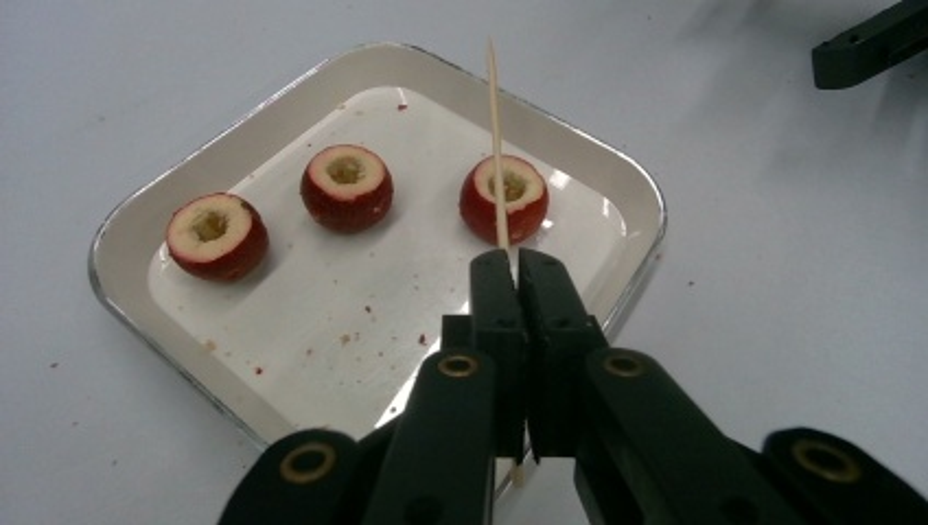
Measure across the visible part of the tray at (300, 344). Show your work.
Actual size ≈ 15.1 cm
Opposite edges: (193, 381), (467, 74)
Size in the image = √((467 - 193)² + (381 - 74)²) = 411 px
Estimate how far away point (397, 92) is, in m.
0.212
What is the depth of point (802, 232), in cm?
18.6
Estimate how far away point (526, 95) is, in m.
0.220
